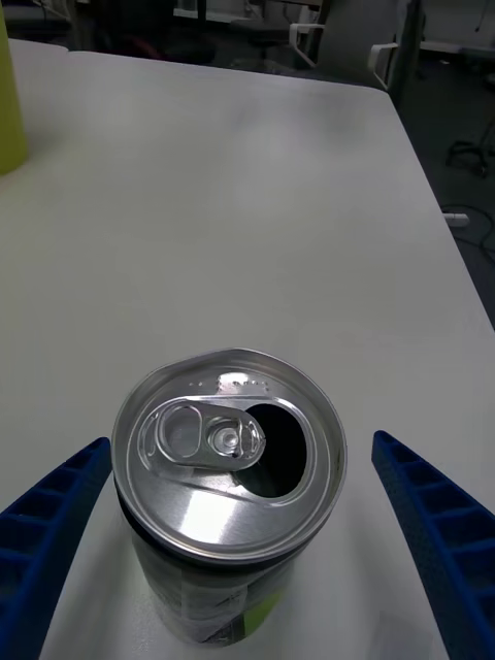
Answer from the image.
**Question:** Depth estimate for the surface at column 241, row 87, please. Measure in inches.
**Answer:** 26.0 in.

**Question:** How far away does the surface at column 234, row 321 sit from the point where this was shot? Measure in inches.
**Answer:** 10.6 in.

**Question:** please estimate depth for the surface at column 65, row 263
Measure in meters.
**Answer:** 0.296 m.

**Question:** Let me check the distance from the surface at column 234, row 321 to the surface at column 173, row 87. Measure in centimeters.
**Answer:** 53.2 cm.

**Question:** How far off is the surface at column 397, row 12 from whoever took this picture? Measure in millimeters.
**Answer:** 2132 mm.

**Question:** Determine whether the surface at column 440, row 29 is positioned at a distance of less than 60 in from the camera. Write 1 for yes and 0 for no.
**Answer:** 0

